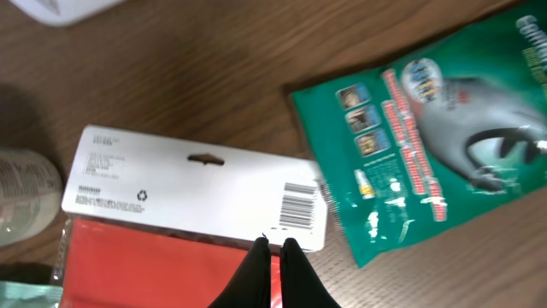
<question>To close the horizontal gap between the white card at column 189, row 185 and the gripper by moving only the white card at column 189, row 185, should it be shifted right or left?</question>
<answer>right</answer>
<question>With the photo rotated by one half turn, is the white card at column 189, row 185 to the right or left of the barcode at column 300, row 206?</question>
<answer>right</answer>
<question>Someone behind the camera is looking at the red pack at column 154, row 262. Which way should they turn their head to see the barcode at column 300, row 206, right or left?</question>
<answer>right</answer>
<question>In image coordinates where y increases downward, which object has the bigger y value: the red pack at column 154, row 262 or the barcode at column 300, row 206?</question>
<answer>the red pack</answer>
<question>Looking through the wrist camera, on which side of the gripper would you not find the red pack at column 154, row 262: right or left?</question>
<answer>right</answer>
